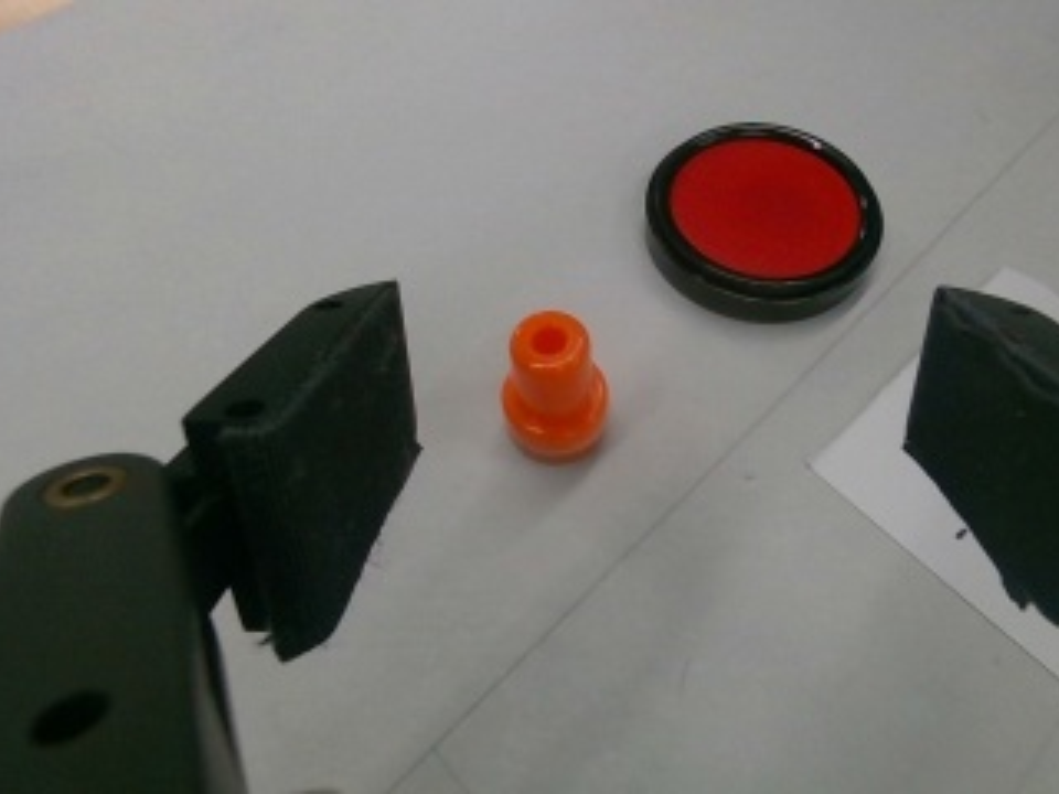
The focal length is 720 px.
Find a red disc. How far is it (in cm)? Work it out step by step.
Position in the image: (762, 203)
Opposite edges: (673, 210), (858, 210)
Span in pixels = 858 - 673 = 185 px
Actual span ≈ 5.4 cm
Depth = focal length × actual span / span in pixels = 720 × 5.4 / 185 = 21.0 cm
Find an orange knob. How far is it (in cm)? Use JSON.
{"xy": [554, 388], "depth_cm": 15.8}
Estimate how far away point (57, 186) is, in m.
0.221
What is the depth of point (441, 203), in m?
0.222
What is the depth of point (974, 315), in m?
0.096
